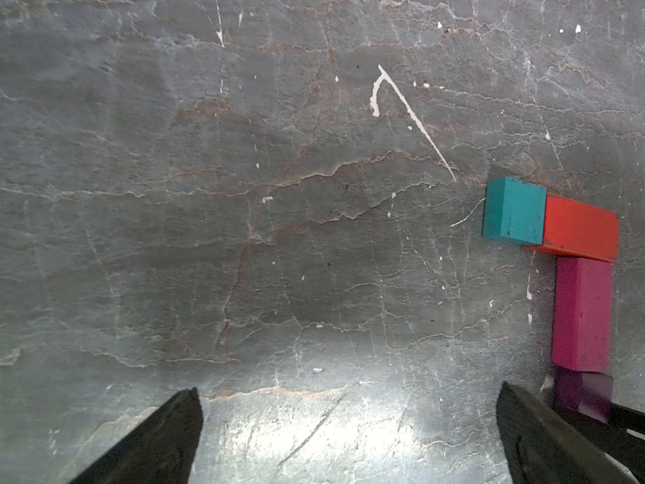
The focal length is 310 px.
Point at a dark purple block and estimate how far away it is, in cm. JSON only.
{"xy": [584, 391], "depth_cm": 17.7}
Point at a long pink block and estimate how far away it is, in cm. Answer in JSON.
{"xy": [584, 277], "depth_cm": 18.1}
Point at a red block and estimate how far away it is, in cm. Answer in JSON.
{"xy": [580, 232], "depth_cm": 18.0}
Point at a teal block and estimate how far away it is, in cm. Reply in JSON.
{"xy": [515, 200], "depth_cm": 16.6}
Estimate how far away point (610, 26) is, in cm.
22.0
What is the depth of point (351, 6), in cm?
15.6
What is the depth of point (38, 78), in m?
0.12
